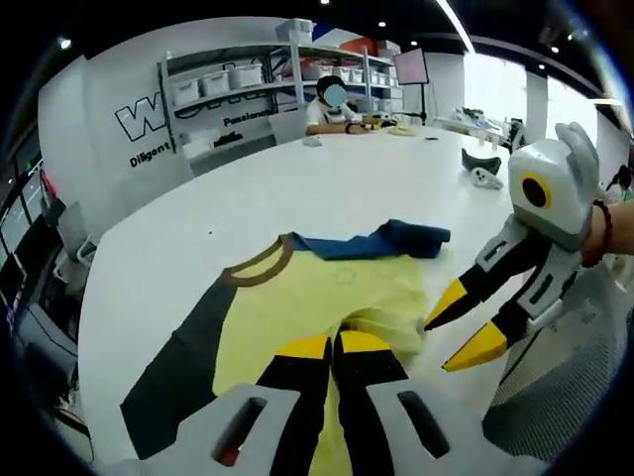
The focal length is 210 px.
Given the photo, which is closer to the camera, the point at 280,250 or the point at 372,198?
the point at 280,250

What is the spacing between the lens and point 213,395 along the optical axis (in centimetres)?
17.0

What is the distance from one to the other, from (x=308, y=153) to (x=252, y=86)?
5.093 ft

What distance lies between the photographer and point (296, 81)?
1.977m

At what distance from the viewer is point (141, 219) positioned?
59.0 cm

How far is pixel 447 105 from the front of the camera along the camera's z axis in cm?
384.0

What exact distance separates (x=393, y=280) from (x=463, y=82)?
5889 mm

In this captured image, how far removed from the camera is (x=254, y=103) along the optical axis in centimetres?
236.8

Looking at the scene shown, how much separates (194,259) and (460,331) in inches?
18.70

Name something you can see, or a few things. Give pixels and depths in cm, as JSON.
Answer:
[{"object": "yellow T-shirt", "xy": [287, 297], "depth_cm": 28.6}, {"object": "folded-over blue sleeve", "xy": [396, 238], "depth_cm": 32.3}, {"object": "dark grey sleeve", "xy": [188, 347], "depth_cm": 22.0}, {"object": "person", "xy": [332, 104], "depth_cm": 130.2}, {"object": "white table", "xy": [347, 188], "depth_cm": 55.0}, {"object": "brown collar", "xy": [260, 268], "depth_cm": 33.7}]

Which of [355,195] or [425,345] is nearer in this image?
[425,345]

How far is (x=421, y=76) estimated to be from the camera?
128.4 cm

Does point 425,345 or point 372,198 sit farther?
point 372,198

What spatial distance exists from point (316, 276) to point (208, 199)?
49.9cm

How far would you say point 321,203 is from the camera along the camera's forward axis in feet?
1.622

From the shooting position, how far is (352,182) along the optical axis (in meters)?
0.578

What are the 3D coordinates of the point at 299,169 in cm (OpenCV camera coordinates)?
(-7.9, -24.3, 72.0)

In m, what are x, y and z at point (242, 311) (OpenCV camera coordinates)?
(-0.113, 0.105, 0.270)
